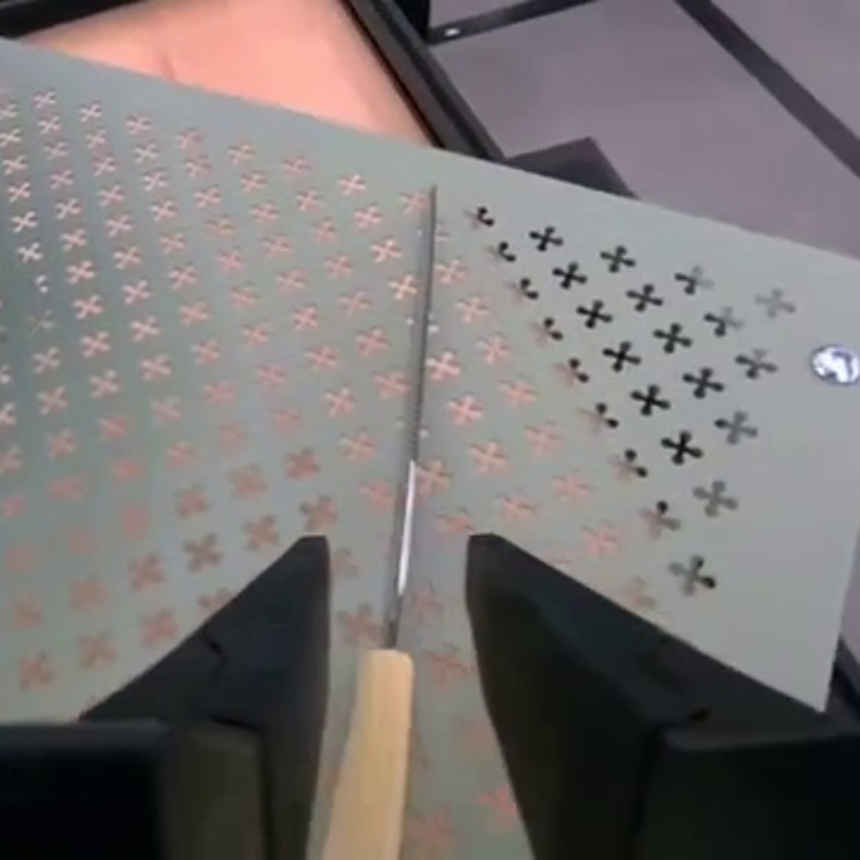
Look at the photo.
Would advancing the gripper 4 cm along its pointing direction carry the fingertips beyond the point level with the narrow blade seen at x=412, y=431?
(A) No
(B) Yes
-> (A) No
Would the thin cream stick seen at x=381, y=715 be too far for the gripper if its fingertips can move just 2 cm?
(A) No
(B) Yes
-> (B) Yes
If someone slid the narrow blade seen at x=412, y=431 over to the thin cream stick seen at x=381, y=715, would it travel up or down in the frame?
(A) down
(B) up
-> (A) down
